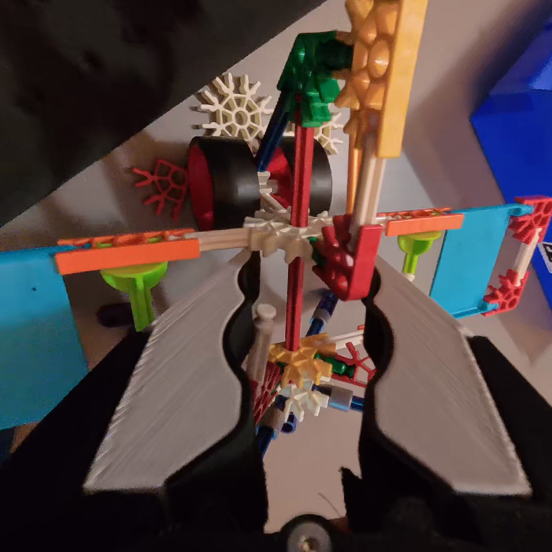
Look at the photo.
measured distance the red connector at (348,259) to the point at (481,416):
5.2 cm
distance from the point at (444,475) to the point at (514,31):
31.1 cm
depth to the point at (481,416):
6.9 cm
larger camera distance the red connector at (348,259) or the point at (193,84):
the point at (193,84)
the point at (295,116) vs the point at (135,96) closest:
the point at (295,116)
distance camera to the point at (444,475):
6.0 cm
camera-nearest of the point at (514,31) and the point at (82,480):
the point at (82,480)
